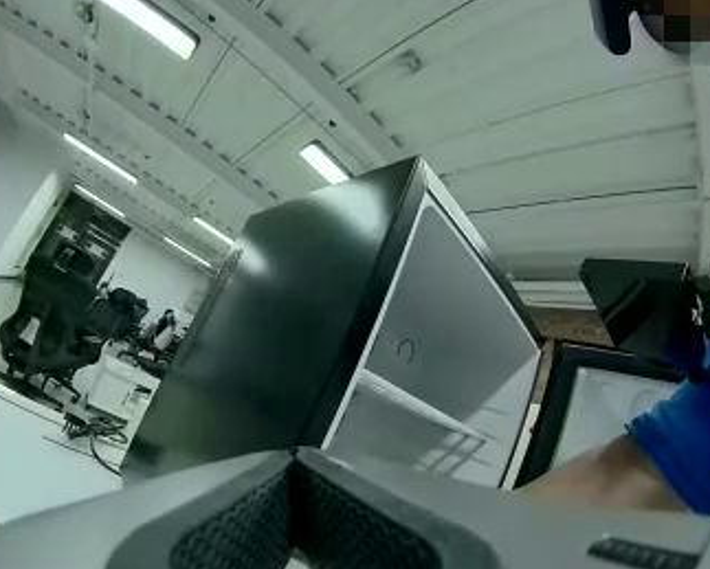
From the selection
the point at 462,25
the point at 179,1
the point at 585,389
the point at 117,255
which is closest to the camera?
the point at 585,389

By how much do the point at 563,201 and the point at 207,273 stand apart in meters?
4.35

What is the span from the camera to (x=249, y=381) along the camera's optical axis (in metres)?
0.27

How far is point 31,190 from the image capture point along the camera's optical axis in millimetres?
3222

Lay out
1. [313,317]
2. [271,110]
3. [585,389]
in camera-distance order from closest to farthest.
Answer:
[313,317]
[585,389]
[271,110]

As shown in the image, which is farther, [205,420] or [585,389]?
[585,389]

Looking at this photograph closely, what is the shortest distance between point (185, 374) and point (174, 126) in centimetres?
371.6

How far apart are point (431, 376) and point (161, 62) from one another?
323.9 cm

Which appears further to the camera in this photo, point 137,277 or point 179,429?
point 137,277

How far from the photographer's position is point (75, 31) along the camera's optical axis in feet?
6.54

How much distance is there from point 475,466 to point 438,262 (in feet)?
1.07

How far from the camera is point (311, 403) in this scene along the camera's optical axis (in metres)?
0.21

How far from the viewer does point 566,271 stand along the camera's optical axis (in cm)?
305.3

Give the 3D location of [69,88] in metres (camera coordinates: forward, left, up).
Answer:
(2.662, 3.213, 2.373)

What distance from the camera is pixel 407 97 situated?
81.04 inches

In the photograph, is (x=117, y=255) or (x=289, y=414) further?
(x=117, y=255)

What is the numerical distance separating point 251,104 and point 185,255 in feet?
9.35

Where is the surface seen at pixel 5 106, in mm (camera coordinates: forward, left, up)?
(2820, 4857, 2691)

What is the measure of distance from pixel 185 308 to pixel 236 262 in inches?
190.11

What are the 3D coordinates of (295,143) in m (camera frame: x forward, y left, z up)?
(2.873, 0.511, 1.294)

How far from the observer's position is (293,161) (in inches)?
123.04

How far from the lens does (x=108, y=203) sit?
12.536ft

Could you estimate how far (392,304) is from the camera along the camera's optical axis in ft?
1.81
